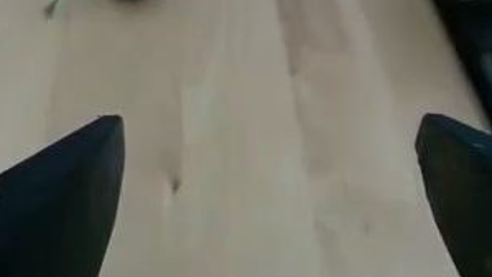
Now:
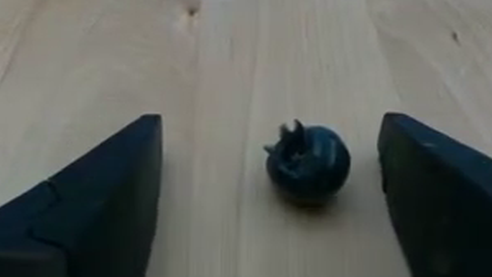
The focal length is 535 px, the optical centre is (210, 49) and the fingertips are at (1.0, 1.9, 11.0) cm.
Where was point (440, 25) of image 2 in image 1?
[357, 215]
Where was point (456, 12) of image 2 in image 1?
[370, 202]
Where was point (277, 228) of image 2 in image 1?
out of view
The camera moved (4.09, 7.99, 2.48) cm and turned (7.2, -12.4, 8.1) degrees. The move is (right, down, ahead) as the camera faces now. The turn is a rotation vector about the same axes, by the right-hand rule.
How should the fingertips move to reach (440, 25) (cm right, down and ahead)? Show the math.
Match in image 1: (357, 215)
Lens distortion: small
Without the rotation = (357, 215) rotated by (-7.2, 12.4, -8.1) degrees = (534, 278)
Disparity in y = 278 − 25 = 253 px
Pixels from centre = 278 − 49 = 229 px
Depth = (focal length × move down − pixels from centre × move ahead) ÷ disparity = (535 × 7.99 − 229 × 2.48) ÷ 253 = (4274.65 − 567.92) ÷ 253 = 3706.73 ÷ 253 = 14.7 cm
Right of the camera = (x − centre x) × depth ÷ focal length = (440 − 210) × 14.7 ÷ 535 = 6.3 cm
Down from the camera = (y − centre y) × depth ÷ focal length = (25 − 49) × 14.7 ÷ 535 = -0.7 cm
Offset = (right, down, depth) − fingertips = (6.3, -0.7, 14.7) − (1.0, 1.9, 11.0) = (5.3, -2.6, 3.7) cm
Would the fingertips close on that exact spot? no
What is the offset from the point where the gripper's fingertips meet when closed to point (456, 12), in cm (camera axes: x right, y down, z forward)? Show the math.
Match in image 1: (370, 202)
Lens distortion: small
Without the rotation = (370, 202) rotated by (-7.2, 12.4, -8.1) degrees = (547, 261)
Disparity in y = 261 − 12 = 249 px
Pixels from centre = 261 − 49 = 212 px
Depth = (focal length × move down − pixels from centre × move ahead) ÷ disparity = (535 × 7.99 − 212 × 2.48) ÷ 249 = (4274.65 − 525.76) ÷ 249 = 3748.89 ÷ 249 = 15.1 cm
Right of the camera = (x − centre x) × depth ÷ focal length = (456 − 210) × 15.1 ÷ 535 = 6.9 cm
Down from the camera = (y − centre y) × depth ÷ focal length = (12 − 49) × 15.1 ÷ 535 = -1.0 cm
Offset = (right, down, depth) − fingertips = (6.9, -1.0, 15.1) − (1.0, 1.9, 11.0) = (5.9, -2.9, 4.1) cm
Would the fingertips close on that exact spot? no
